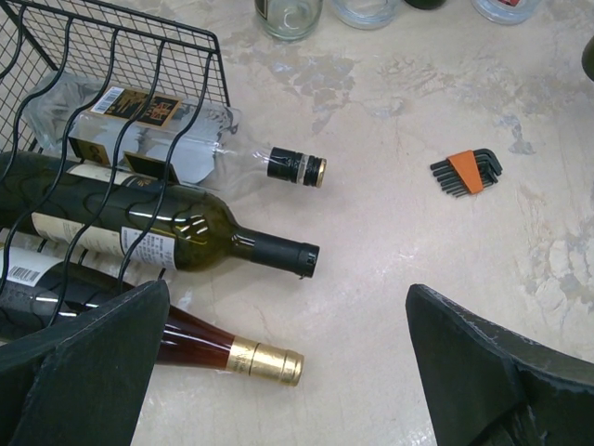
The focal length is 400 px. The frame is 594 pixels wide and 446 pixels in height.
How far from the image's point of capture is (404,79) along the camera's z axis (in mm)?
493

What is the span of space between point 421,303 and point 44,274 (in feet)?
1.01

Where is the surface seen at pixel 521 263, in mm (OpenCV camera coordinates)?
(244, 44, 428)

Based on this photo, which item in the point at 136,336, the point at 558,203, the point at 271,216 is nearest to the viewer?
the point at 136,336

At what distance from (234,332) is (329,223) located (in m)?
0.15

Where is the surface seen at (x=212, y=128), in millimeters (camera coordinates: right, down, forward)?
(-76, -84, 361)

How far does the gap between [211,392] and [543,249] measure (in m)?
0.38

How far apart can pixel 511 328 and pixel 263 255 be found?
270 mm

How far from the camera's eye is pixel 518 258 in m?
0.43

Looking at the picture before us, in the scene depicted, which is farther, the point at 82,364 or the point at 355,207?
the point at 355,207

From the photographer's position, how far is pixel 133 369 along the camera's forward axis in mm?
119

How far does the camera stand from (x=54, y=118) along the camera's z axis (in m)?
0.38

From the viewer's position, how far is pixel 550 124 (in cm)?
48.8

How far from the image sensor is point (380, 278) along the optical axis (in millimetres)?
412

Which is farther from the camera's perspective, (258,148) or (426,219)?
(426,219)

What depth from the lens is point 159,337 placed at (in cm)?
14.1

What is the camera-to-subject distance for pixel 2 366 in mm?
74
